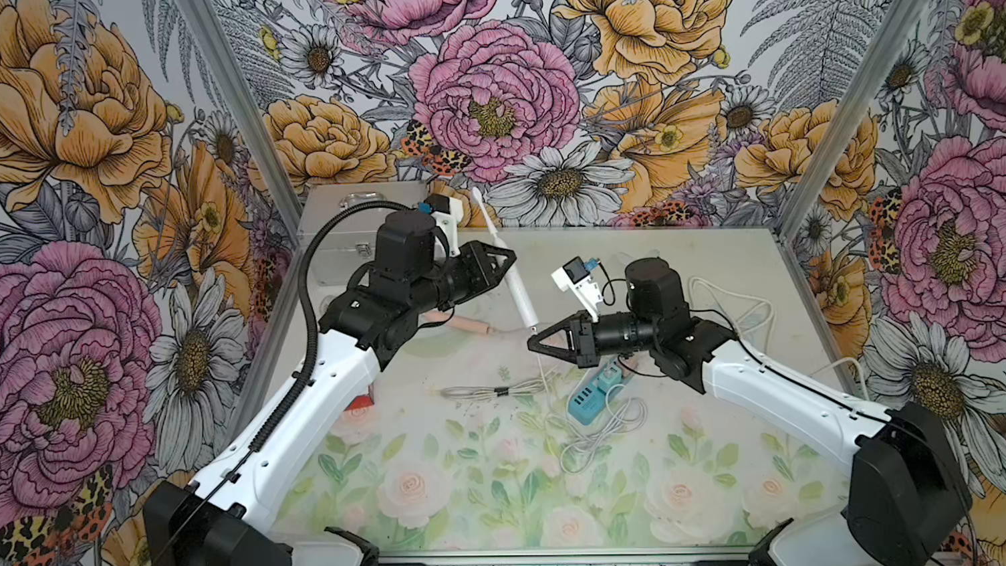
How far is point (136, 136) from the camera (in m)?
0.737
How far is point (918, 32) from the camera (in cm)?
86.0
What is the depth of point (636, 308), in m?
0.665
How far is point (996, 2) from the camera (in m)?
0.719
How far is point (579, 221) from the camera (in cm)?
126.9
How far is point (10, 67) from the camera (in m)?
0.557
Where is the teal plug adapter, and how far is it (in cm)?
(609, 378), 90.0 cm
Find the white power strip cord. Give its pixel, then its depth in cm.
(761, 301), 109.2 cm
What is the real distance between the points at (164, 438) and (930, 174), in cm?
130.5
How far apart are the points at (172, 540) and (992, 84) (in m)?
1.104
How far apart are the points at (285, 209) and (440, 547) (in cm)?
81.0
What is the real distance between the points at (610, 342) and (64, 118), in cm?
74.1
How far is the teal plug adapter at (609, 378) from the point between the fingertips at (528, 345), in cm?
22.9
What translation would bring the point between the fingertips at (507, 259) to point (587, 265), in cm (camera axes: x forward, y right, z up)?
-3.8, 11.2, -1.0
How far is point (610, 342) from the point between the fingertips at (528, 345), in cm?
12.3
